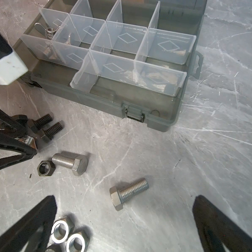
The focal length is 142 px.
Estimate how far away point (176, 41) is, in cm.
21.9
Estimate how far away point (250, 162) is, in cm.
19.2
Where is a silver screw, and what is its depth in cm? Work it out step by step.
Pixel: (129, 191)
Opposite edges: (112, 201), (146, 181)
Apparent span = √((146 − 112)² + (201 − 181)²) = 39 px
Physical span ≈ 5.0 cm
Depth = focal length × physical span / apparent span = 142 × 5.0 / 39 = 18.2 cm
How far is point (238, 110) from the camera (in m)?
0.219
